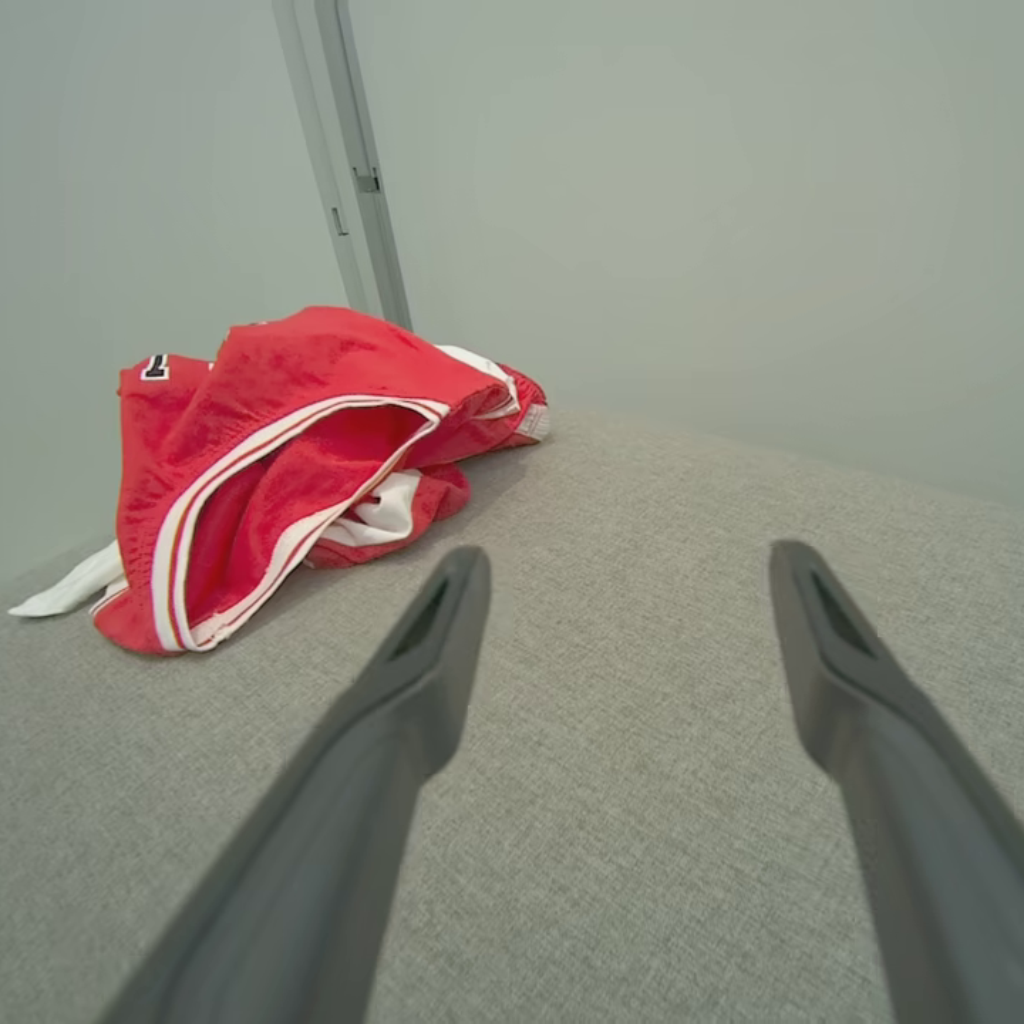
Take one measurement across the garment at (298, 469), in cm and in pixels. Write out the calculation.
Actual size ≈ 13.9 cm
Edges: (227, 336), (348, 563)
Apparent size = √((348 − 227)² + (563 − 336)²) = 257 px
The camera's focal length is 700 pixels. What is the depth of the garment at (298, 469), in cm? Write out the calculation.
Distance = focal length × actual size ÷ apparent size = 700 × 13.9 ÷ 257 = 37.9 cm
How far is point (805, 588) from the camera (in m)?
0.095
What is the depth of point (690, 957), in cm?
18.4
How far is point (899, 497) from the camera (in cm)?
39.1
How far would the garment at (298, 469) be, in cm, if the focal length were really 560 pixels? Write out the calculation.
Distance = focal length × actual size ÷ apparent size = 560 × 13.9 ÷ 257 = 30.3 cm
